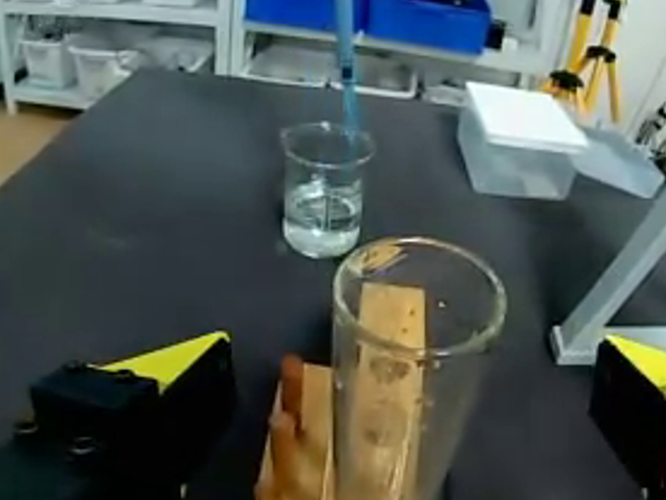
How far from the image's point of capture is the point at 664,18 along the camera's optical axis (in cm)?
183.2

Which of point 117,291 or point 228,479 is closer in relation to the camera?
point 228,479

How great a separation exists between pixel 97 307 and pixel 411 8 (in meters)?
1.50

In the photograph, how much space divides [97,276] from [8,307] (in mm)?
73

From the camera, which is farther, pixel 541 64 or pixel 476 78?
pixel 476 78

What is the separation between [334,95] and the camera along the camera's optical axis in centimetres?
62.4

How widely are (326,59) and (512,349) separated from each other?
1835 mm

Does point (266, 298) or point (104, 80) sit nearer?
point (266, 298)

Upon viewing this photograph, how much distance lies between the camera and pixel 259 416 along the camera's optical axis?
10.74 inches

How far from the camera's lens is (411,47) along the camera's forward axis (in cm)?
160.3

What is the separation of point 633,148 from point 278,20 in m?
1.41

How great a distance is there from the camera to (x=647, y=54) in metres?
1.96

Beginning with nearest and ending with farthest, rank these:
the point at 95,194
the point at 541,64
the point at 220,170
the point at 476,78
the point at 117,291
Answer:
the point at 117,291 → the point at 95,194 → the point at 220,170 → the point at 541,64 → the point at 476,78

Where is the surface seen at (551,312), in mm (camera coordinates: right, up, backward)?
(155, -49, -344)

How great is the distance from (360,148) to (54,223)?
0.26 meters

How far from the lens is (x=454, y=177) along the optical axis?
1.588ft

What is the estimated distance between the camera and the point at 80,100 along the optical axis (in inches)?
77.68

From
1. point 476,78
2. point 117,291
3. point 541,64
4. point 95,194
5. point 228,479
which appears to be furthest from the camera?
point 476,78

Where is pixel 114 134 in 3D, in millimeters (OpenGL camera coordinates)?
(-234, 111, -493)

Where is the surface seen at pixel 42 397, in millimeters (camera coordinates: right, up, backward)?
(-55, -29, -81)

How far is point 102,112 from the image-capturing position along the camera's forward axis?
0.53 metres

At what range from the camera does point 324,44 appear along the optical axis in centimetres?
196.4

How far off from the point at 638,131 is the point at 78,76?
2704 mm
